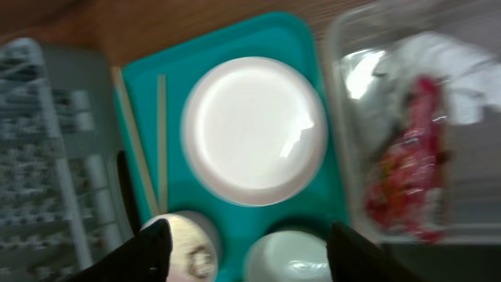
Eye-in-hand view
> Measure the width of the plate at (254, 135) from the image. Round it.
~0.19m.
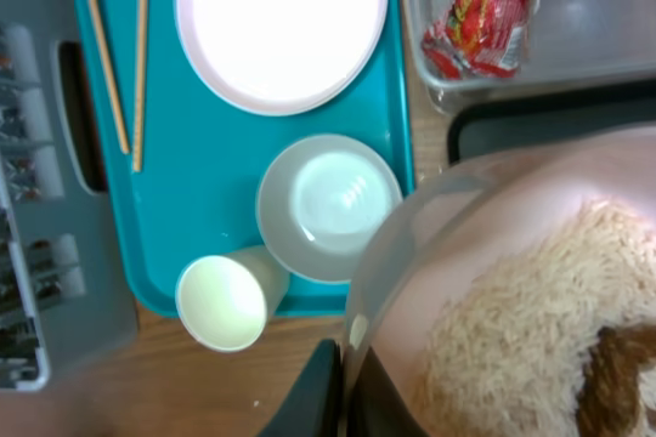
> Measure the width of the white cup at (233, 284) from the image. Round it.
~0.09m.
